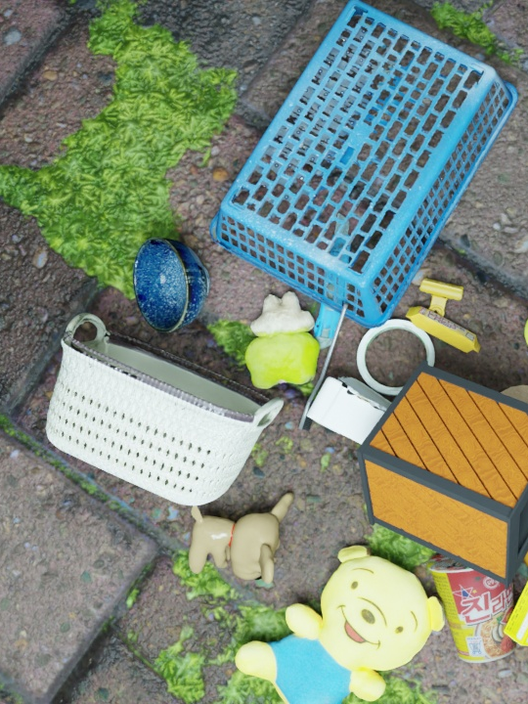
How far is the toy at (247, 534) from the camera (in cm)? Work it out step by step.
Edges: (190, 509), (288, 509)
True span across the line of sight ≈ 11.3 cm
Apparent span = 288 - 190 = 98 px
Focal length ≈ 900 px
Depth = focal length * true span / apparent span = 900 * 11.3 / 98 = 103.8 cm
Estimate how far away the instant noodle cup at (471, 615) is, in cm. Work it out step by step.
Edges: (441, 555), (479, 663)
True span across the line of sight ≈ 13.0 cm
Apparent span = sqrt((479 - 441)^2 + (663 - 555)^2) = 114 px
Depth = focal length * true span / apparent span = 900 * 13.0 / 114 = 102.6 cm
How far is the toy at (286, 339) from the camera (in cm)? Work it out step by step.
Edges: (289, 291), (289, 384)
True span across the line of sight ≈ 11.3 cm
Apparent span = 384 - 291 = 93 px
Depth = focal length * true span / apparent span = 900 * 11.3 / 93 = 109.4 cm
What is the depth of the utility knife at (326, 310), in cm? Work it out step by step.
Edges: (347, 225), (324, 347)
True span across the line of sight ≈ 15.5 cm
Apparent span = sqrt((347 - 324)^2 + (347 - 225)^2) = 124 px
Depth = focal length * true span / apparent span = 900 * 15.5 / 124 = 112.5 cm
